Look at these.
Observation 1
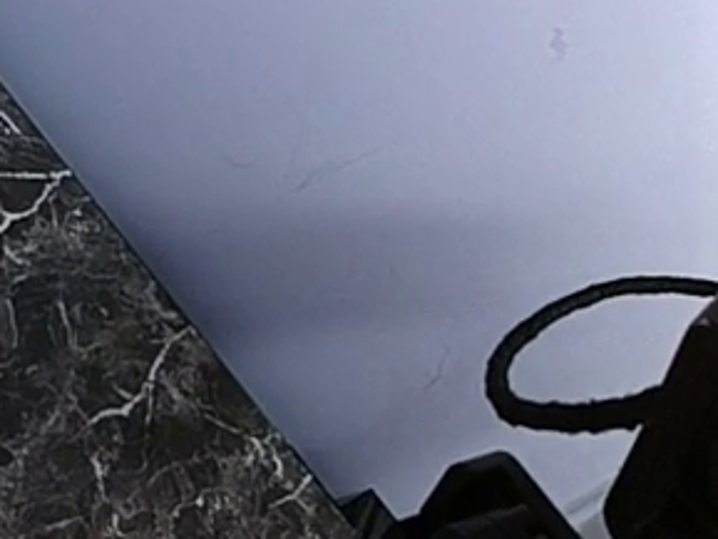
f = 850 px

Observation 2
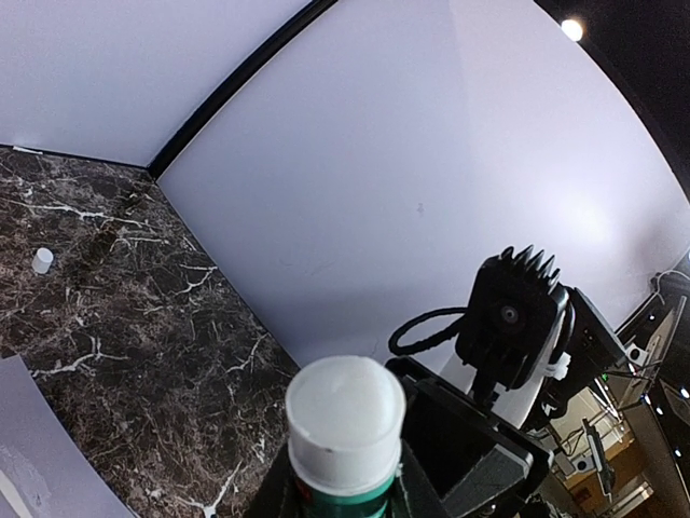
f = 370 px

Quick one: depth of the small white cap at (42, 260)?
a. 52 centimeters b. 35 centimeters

b.

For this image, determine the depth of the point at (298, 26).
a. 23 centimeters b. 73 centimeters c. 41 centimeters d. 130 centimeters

b.

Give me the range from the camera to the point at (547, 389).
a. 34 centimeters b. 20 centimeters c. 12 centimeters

b.

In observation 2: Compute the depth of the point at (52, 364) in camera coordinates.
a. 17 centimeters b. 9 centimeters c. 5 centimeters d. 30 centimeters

d.

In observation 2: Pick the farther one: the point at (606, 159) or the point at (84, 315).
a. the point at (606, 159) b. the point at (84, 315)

a.

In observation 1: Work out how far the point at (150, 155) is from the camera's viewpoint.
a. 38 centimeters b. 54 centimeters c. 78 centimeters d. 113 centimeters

c.

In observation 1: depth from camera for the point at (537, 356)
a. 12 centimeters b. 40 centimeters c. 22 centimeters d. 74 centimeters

d.

